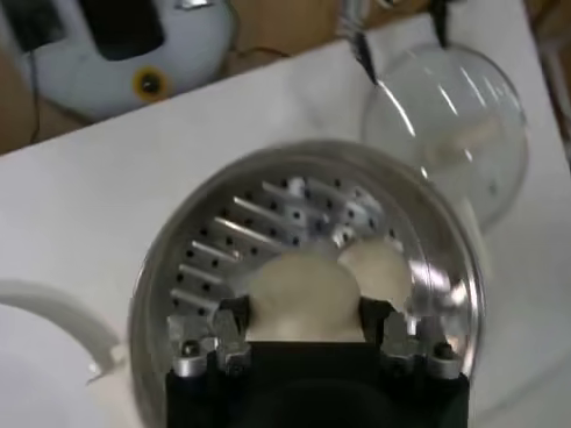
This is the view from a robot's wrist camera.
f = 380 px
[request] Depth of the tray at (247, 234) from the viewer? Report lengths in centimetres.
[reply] Approximately 34.6cm.
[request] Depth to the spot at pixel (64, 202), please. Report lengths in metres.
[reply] Approximately 0.441m.
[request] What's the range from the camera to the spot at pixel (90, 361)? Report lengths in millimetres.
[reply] Approximately 425mm.
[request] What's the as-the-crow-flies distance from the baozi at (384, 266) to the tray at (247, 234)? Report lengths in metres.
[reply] Approximately 0.130m.
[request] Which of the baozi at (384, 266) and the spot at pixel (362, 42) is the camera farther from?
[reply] The spot at pixel (362, 42).
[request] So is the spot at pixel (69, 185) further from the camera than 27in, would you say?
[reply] Nope.
